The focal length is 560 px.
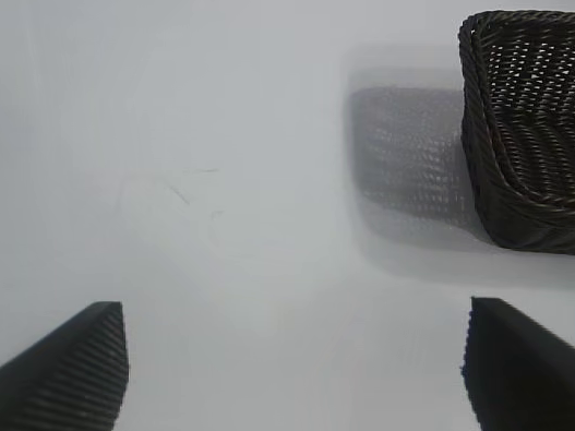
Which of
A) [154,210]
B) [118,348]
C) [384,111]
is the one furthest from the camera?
[384,111]

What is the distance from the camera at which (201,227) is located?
42.8cm

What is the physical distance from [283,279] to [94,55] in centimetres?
30.8

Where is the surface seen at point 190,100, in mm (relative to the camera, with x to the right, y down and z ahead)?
(-88, -105, 515)

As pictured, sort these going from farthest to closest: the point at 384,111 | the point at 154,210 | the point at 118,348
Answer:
the point at 384,111 → the point at 154,210 → the point at 118,348

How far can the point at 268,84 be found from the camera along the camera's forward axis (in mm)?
534

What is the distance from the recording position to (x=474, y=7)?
628 mm

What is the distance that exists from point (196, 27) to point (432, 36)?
24.7 cm

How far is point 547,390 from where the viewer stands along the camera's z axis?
0.098 meters

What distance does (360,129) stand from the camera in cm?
50.2

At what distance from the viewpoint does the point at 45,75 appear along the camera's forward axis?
52.7 cm

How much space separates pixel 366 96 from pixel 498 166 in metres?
0.196

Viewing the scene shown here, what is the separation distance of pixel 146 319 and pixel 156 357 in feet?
0.094

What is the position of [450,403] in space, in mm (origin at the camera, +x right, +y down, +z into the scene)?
(102, 117, 353)

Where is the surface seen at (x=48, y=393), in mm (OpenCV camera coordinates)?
(-32, 24, 78)

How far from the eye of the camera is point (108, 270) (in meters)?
0.402

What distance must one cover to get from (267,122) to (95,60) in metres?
0.183

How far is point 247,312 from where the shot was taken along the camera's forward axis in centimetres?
38.6

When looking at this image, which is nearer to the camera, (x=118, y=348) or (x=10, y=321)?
(x=118, y=348)

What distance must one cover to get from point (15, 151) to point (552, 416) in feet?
1.524

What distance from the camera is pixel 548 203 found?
346 millimetres

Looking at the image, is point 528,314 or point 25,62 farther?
point 25,62

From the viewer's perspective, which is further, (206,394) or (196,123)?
(196,123)
